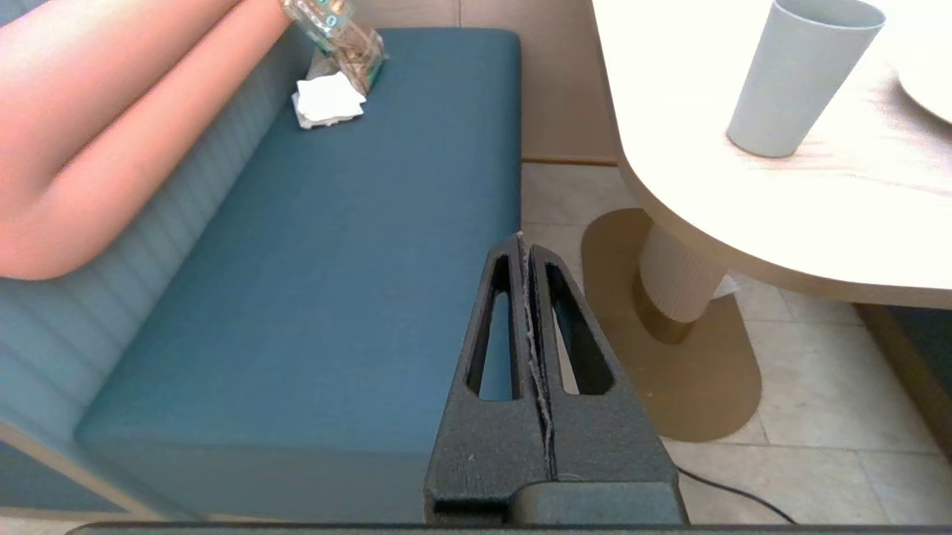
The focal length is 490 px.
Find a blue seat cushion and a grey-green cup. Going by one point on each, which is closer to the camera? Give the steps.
Blue seat cushion: pixel (265, 411), depth ≈ 59.7 cm
Grey-green cup: pixel (818, 34), depth ≈ 35.1 cm
Depths: 35.1 < 59.7
Closer to the camera: grey-green cup
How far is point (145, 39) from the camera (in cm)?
62.4
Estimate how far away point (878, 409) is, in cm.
108.2
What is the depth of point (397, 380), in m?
0.620
